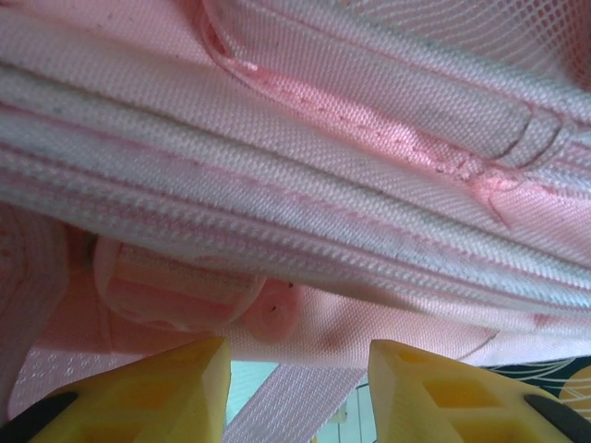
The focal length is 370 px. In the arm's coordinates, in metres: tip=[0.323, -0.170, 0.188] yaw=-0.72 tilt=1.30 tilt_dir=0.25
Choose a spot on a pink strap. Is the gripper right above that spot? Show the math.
Pink strap: pixel (295, 402)
Spot straight below the gripper: (298, 356)
Offset right in the image ≈ 0.034 m
Offset up in the image ≈ -0.010 m
Image right, in the arm's axes = (cos(yaw), sin(yaw)) = (cos(-0.72), sin(-0.72)) = (0.752, -0.659)
Image up, in the arm's axes = (-sin(yaw), cos(yaw)) = (0.659, 0.752)
Move = offset right · image right + offset up · image up = 0.034 · (0.752, -0.659) + (-0.010) · (0.659, 0.752) = (0.019, -0.030) m
Goal = tip + move = (0.323, -0.170) + (0.019, -0.030) = (0.342, -0.200) m
Distance to move = √(0.019² + (-0.030)²) = 0.036 m
Lined up (within 0.02 m)? 0.036 ≥ 0.02, so no
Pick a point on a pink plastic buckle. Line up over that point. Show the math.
Pink plastic buckle: pixel (171, 290)
Spot straight below the gripper: (298, 356)
Offset right in the image ≈ -0.035 m
Offset up in the image ≈ 0.010 m
Image right, in the arm's axes = (cos(yaw), sin(yaw)) = (cos(-0.72), sin(-0.72)) = (0.752, -0.659)
Image up, in the arm's axes = (-sin(yaw), cos(yaw)) = (0.659, 0.752)
Move = offset right · image right + offset up · image up = -0.035 · (0.752, -0.659) + 0.010 · (0.659, 0.752) = (-0.020, 0.031) m
Goal = tip + move = (0.323, -0.170) + (-0.020, 0.031) = (0.303, -0.139) m
Distance to move = √((-0.020)² + 0.031²) = 0.037 m
Lined up to begin with (within 0.02 m)? 0.037 ≥ 0.02, so no
